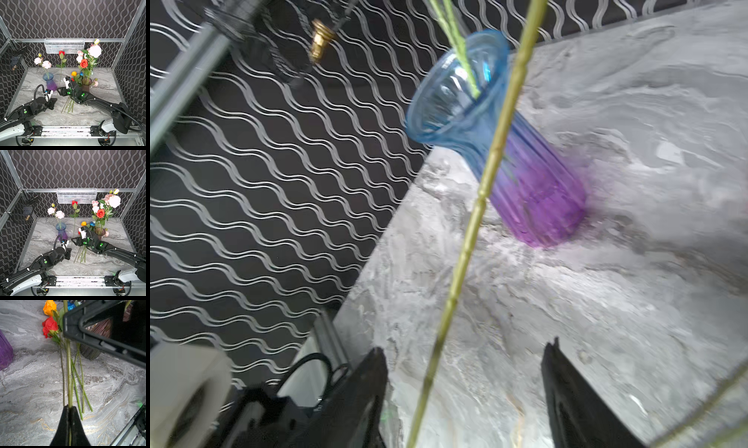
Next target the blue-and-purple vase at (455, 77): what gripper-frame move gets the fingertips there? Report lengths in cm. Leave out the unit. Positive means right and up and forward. [-0.4, 9.1, 20.1]
